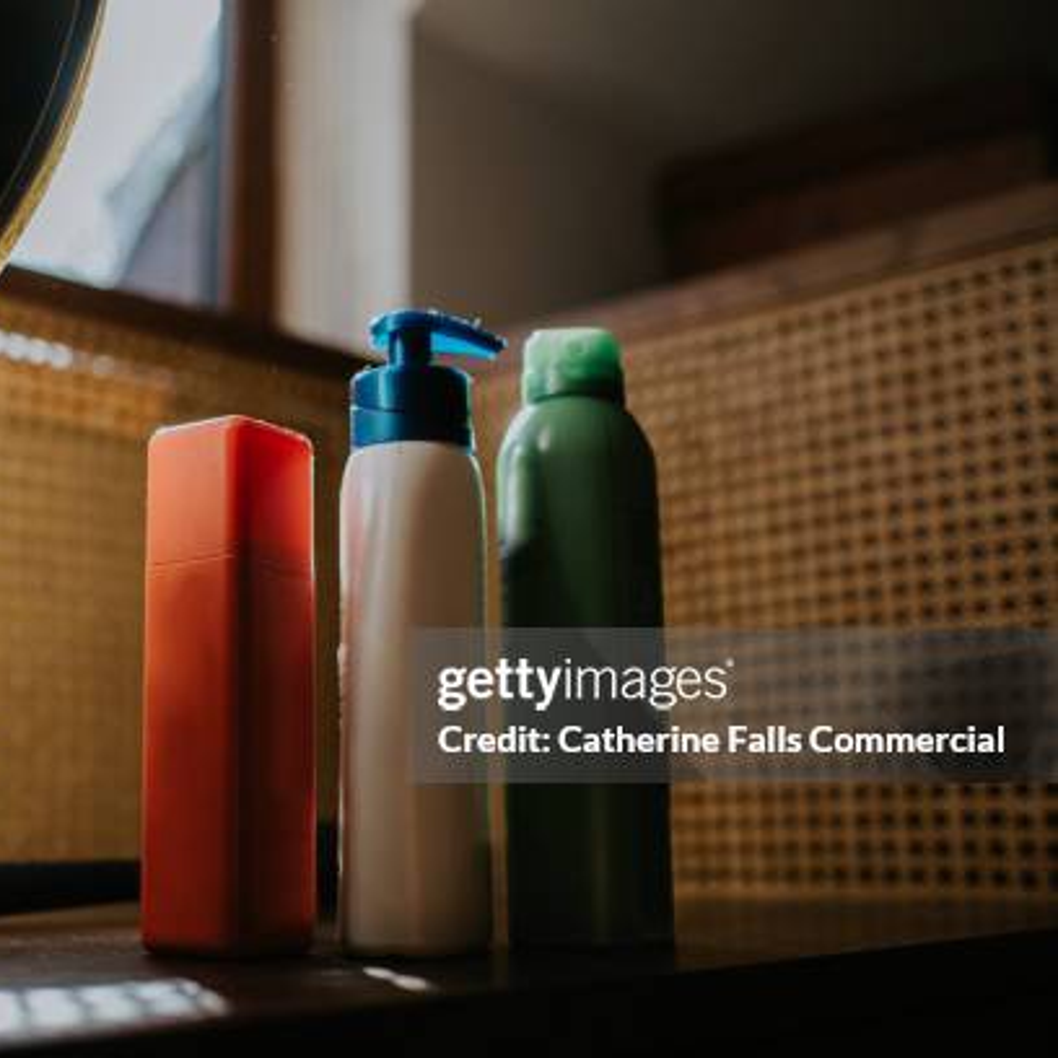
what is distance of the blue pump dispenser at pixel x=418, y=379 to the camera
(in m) 0.678
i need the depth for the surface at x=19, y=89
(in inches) 28.5
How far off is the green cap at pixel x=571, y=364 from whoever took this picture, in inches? 28.5
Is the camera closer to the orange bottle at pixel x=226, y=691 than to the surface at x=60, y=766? yes
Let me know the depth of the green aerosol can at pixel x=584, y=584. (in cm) 70.7
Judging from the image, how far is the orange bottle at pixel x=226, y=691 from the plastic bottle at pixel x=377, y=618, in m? 0.049
